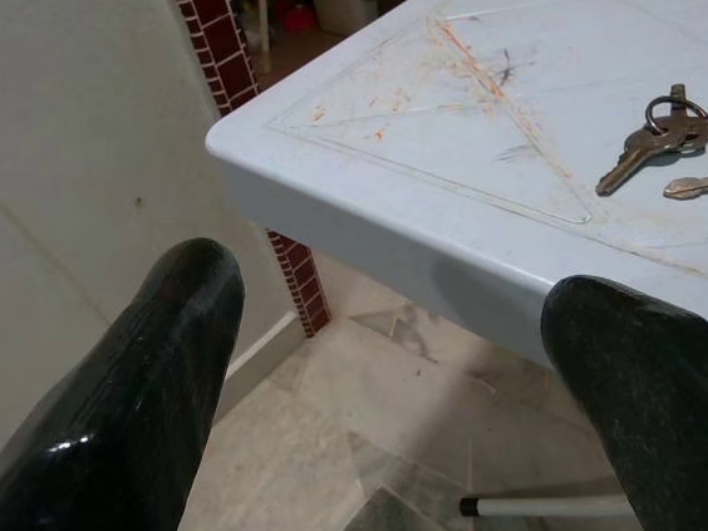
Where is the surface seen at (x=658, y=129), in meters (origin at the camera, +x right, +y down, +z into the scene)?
(0.122, -0.054, 0.199)

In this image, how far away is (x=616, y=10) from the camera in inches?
11.62

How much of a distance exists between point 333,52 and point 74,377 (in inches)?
11.59

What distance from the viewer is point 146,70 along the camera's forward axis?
2.042 feet

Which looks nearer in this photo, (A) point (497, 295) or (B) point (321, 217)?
(A) point (497, 295)

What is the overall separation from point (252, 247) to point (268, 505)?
42.6 centimetres

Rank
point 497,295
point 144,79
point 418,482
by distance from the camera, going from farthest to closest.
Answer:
point 418,482, point 144,79, point 497,295

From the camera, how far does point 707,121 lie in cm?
19.7

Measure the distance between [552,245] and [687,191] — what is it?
0.056 m

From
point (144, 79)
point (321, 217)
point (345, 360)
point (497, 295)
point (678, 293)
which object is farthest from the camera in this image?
point (345, 360)

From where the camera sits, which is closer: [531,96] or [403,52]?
[531,96]

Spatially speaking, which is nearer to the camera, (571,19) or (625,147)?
(625,147)

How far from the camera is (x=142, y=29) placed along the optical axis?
0.602 meters

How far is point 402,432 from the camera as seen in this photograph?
0.880 m

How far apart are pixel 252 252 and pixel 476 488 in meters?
0.529

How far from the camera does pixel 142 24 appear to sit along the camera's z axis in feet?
1.969

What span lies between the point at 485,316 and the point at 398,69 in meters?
0.163

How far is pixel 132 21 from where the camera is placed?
0.591 meters

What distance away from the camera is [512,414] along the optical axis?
86.5 centimetres

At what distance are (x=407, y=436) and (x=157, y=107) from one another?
2.107 ft

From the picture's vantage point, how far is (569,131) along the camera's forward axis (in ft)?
0.712

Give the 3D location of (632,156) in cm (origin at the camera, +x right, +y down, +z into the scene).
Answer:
(10.8, -4.2, 19.4)

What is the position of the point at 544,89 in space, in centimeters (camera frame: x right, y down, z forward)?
(9.3, -8.6, 24.5)
